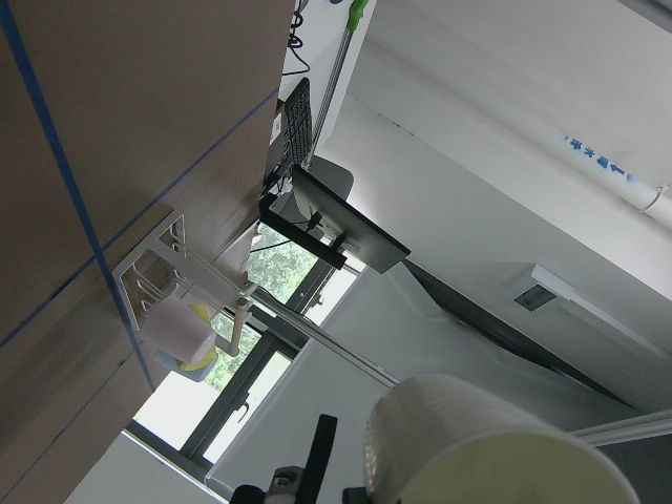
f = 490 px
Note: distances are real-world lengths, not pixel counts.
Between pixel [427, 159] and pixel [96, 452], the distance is 190.4 centimetres.
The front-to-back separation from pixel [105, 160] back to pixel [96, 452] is 61.3 centimetres.
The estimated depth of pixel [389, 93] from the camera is 244.5 centimetres.
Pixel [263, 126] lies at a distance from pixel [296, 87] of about 39.4 centimetres.
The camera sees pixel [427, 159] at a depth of 243.7 centimetres.
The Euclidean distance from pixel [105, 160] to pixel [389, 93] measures 212.9 centimetres.
